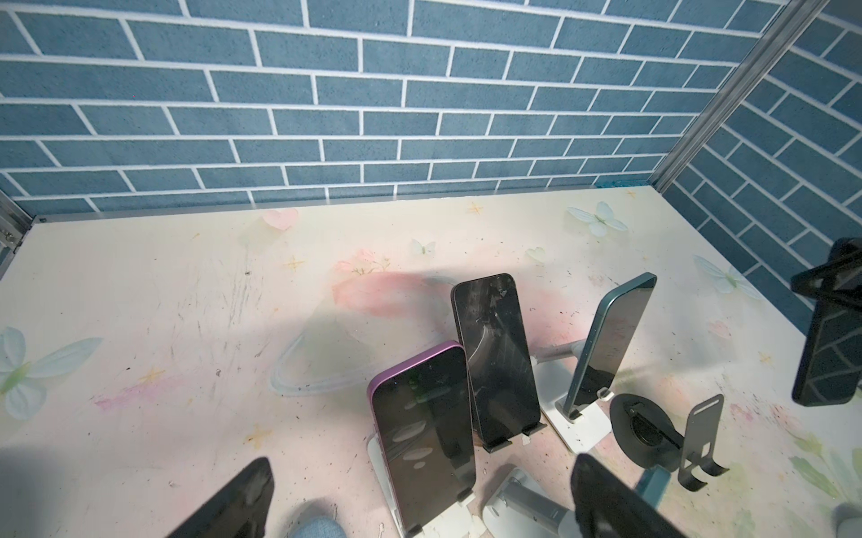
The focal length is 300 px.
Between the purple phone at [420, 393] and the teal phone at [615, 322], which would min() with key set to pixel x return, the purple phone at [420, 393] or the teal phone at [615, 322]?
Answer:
the purple phone
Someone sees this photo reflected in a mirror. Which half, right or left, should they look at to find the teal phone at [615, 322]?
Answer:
left
